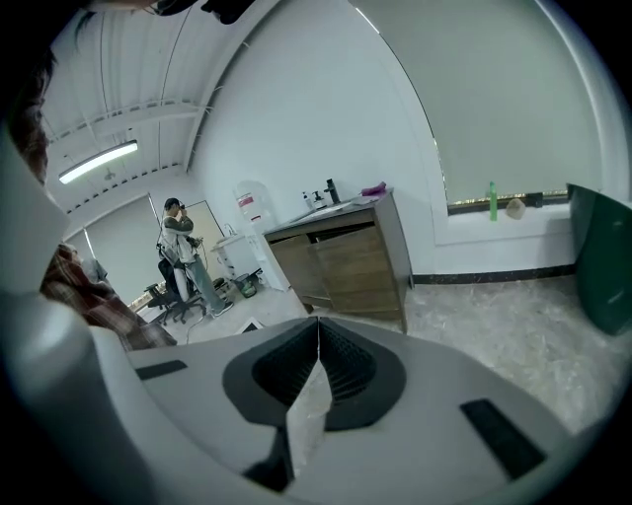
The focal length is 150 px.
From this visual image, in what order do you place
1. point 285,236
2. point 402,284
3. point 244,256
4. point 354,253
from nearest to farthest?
point 354,253 → point 402,284 → point 285,236 → point 244,256

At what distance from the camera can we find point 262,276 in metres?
1.945

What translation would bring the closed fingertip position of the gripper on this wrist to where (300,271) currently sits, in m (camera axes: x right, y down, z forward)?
(-0.106, 0.104, 0.893)

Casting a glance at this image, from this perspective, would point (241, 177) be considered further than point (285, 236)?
Yes

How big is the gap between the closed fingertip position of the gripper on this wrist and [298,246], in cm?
79.5

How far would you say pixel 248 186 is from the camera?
58.98 inches

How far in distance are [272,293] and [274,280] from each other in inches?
7.24

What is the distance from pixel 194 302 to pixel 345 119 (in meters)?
3.156

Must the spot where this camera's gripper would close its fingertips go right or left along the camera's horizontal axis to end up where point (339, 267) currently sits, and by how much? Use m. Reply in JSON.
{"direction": "right", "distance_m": 0.116}

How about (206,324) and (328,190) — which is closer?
(328,190)

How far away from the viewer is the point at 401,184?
83.0cm

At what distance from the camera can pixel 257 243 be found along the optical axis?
1.601m

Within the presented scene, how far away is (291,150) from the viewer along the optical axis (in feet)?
3.748

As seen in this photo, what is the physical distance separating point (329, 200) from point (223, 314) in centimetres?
189.4

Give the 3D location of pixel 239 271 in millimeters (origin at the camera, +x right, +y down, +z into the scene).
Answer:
(-1141, 340, 2030)

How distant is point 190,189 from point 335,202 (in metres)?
3.602

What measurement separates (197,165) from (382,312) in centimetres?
393.0

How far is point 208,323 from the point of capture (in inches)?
62.20

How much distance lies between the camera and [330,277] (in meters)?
0.791

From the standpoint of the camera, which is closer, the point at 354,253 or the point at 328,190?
the point at 354,253

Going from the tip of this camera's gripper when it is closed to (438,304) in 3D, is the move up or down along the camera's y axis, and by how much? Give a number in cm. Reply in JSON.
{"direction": "down", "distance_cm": 32.3}

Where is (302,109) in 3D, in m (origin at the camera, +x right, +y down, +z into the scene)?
(-0.114, -1.078, 0.909)

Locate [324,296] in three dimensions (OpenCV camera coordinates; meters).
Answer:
(0.048, 0.329, 0.995)

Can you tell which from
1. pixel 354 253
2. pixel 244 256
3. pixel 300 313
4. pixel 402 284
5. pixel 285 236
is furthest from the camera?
pixel 244 256

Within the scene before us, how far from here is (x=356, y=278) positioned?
28.23 inches

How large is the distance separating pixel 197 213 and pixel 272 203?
2.401 metres

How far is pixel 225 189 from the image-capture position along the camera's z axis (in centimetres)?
206.6
